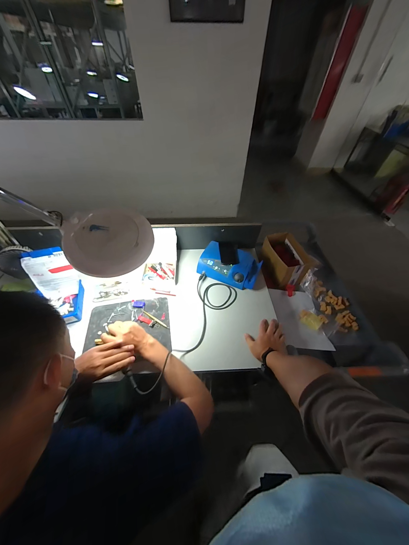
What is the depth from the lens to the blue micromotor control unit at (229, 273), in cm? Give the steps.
Edges: (201, 254), (257, 276)
Physical size across the line of sight: about 27.8 cm
Size in pixels = sqrt((257 - 201)^2 + (276 - 254)^2) = 60 px
Focal length: about 190 px
Distance = focal length * physical size / size in pixels = 190 * 27.8 / 60 = 88.0 cm
